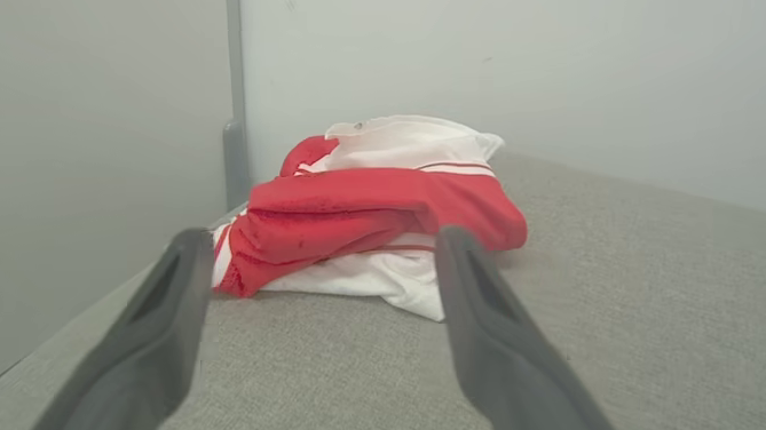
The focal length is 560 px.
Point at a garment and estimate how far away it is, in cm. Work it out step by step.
Position in the image: (389, 178)
Edge pixels: (251, 196), (526, 230)
Apparent span = sqrt((526 - 251)**2 + (230 - 196)**2) = 277 px
True span ~ 16.5 cm
Distance from the camera = focal length * true span / apparent span = 560 * 16.5 / 277 = 33.4 cm
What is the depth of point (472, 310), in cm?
8.4
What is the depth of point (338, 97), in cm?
84.5
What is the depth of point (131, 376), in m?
0.075
